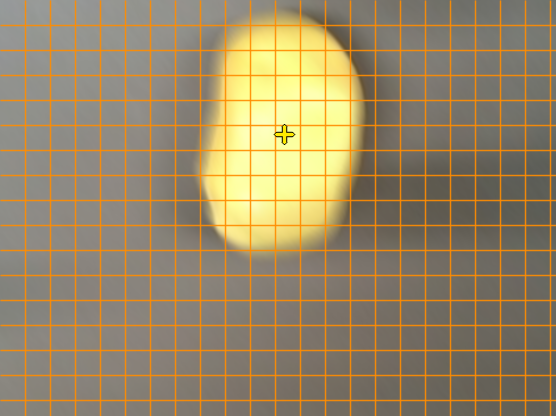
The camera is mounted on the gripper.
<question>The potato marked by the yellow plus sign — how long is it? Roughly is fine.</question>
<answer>Roughly 9 cm.</answer>
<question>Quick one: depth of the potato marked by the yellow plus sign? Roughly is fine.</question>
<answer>Roughly 26 cm.</answer>
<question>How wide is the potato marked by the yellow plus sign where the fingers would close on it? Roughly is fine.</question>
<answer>Roughly 5 cm.</answer>
